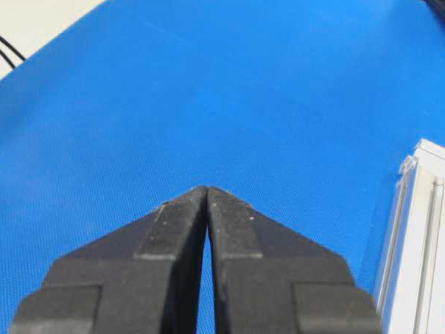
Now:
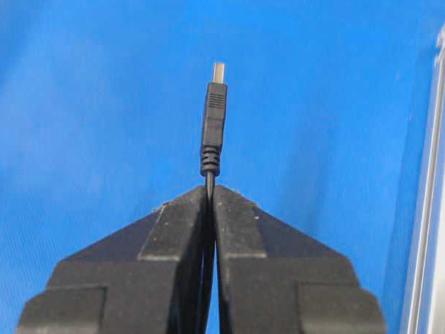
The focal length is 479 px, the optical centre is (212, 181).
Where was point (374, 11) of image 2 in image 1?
[350, 134]
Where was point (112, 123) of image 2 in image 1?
[113, 176]
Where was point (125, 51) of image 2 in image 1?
[136, 120]
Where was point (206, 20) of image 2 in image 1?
[209, 111]
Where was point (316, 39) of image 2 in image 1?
[300, 146]
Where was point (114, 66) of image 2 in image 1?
[124, 130]
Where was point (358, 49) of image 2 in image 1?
[334, 160]
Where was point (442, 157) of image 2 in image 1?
[396, 259]
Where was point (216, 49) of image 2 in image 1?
[214, 135]
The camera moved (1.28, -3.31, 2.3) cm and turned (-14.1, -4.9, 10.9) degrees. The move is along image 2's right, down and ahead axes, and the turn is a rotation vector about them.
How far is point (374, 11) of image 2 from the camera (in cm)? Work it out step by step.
In image 1: (350, 134)
Lens distortion: small
With the camera's turn undone = (350, 134) rotated by (14.1, 4.9, -10.9) degrees = (382, -26)
Parallax in y = -26 - 11 = -37 px
Pixels from centre = -26 - 181 = -207 px
Depth = (focal length * move down - pixels from centre * move ahead) / parallax = (479 * (-3.31) - (-207) * 2.3) / (-37) = (-1585.49 - (-476.1)) / (-37) = -1109.39 / (-37) = 30.0 cm
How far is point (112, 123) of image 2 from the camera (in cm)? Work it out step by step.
In image 1: (113, 176)
Lens distortion: small
With the camera's turn undone = (113, 176) rotated by (14.1, 4.9, -10.9) degrees = (142, 72)
Parallax in y = 72 - 123 = -51 px
Pixels from centre = 72 - 181 = -109 px
Depth = (focal length * move down - pixels from centre * move ahead) / parallax = (479 * (-3.31) - (-109) * 2.3) / (-51) = (-1585.49 - (-250.7)) / (-51) = -1334.79 / (-51) = 26.2 cm
